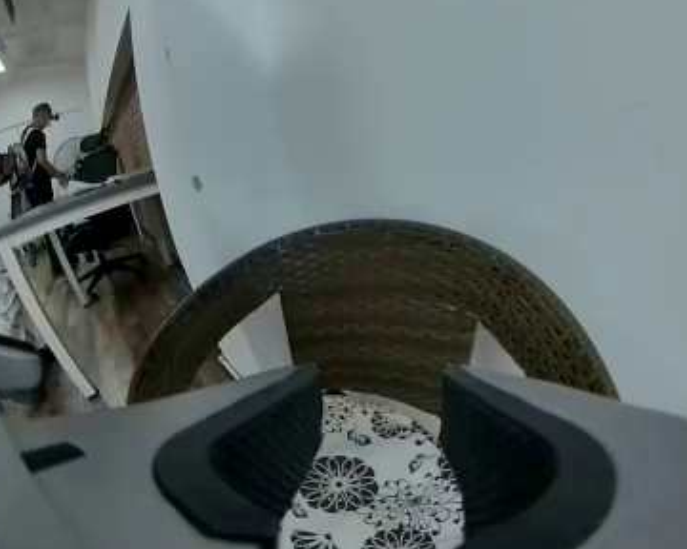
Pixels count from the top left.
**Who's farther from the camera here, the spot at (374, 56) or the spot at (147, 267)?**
spot at (147, 267)

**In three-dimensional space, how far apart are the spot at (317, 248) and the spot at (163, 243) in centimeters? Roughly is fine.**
213

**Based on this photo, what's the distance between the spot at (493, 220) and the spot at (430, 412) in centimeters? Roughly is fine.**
28

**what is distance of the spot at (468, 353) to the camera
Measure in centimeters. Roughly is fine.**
33

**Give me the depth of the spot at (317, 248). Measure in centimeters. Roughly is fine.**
40

